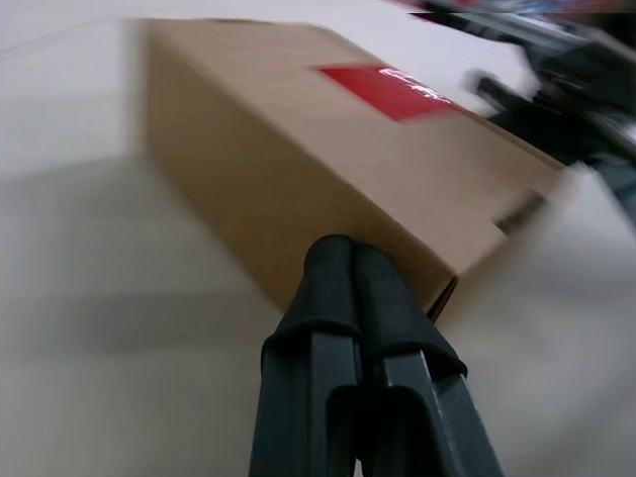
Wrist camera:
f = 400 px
### The spot at [356, 241] is how far from the camera?
0.097 metres

### Which of these is closer to the viewer: the spot at [155, 141] or the spot at [296, 222]?
the spot at [296, 222]

### How much distance separates the camera from the spot at [278, 195]?
0.113 metres

